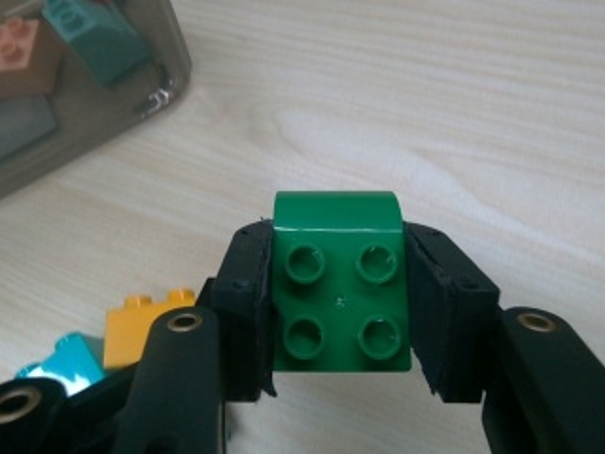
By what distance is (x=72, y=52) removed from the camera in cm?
15.7

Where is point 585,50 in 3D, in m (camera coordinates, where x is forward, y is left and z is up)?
(0.197, -0.136, 0.085)

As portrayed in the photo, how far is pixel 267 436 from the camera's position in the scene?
0.147 meters

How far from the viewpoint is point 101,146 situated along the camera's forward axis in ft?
0.670

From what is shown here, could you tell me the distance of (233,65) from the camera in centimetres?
21.6

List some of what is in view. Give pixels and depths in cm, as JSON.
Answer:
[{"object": "green brick", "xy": [337, 284], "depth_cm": 9.5}, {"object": "desk", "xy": [515, 114], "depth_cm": 18.7}]

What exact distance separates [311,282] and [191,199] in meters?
0.112

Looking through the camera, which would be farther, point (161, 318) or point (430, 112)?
point (430, 112)

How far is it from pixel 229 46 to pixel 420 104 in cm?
10.7

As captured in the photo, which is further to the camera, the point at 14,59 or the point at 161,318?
the point at 14,59

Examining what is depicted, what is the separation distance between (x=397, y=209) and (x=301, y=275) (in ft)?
0.101

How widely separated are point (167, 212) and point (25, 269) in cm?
6.8

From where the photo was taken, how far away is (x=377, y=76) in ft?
0.668

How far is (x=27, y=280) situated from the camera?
181mm

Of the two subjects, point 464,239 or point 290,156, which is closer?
point 464,239

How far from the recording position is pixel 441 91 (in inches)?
7.72

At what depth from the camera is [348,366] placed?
3.65 inches

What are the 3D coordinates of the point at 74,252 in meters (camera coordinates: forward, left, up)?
(0.183, 0.102, -0.011)
